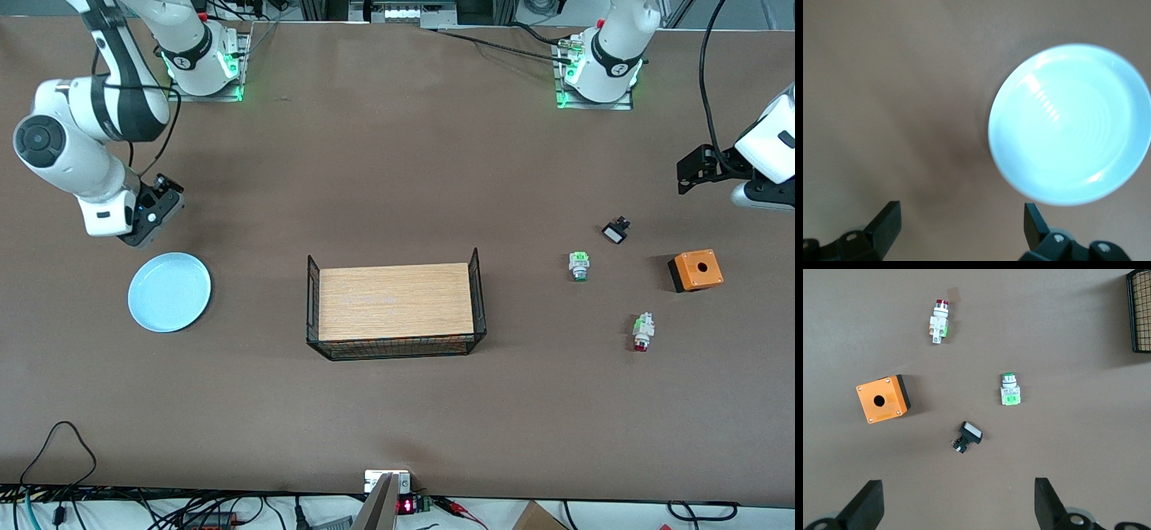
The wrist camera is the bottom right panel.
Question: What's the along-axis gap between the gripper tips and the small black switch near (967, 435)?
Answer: 35.4 cm

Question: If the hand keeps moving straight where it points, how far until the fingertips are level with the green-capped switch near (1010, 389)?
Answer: 35.8 cm

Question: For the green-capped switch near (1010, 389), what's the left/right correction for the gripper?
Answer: 7.7 cm right

